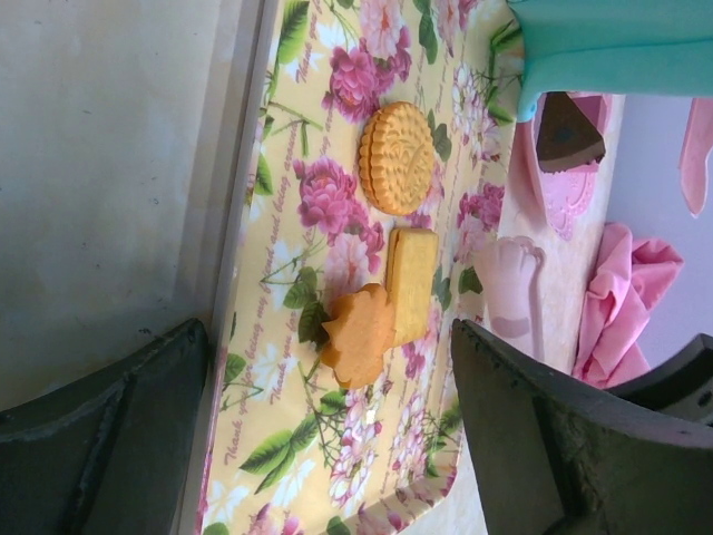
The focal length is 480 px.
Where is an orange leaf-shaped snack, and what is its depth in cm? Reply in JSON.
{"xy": [360, 328], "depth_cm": 19.2}
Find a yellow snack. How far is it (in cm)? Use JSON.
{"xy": [412, 242], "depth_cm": 23.1}
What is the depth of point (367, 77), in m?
0.198
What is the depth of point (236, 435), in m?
0.167
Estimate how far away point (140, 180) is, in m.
0.131
